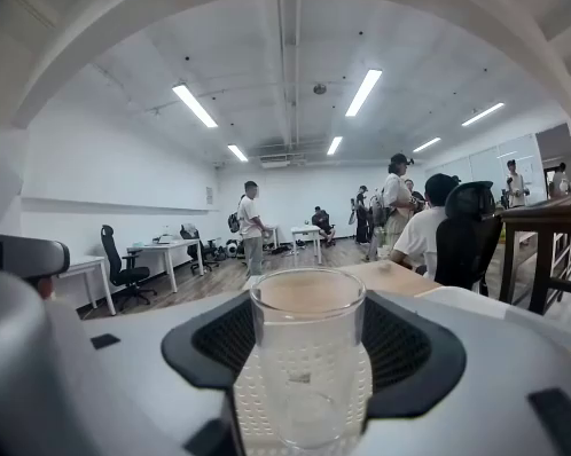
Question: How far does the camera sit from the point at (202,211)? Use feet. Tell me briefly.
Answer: 17 feet or so.

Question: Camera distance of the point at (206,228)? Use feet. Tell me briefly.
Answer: Around 18 feet.

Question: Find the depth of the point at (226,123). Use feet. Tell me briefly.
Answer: The camera is 12 feet from the point at (226,123).

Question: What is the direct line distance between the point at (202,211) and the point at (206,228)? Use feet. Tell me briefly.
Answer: About 2 feet, straight-line.

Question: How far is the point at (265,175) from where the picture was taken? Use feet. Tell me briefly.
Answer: It's about 20 feet away.

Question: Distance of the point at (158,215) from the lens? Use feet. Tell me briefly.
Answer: Looks like 11 feet.

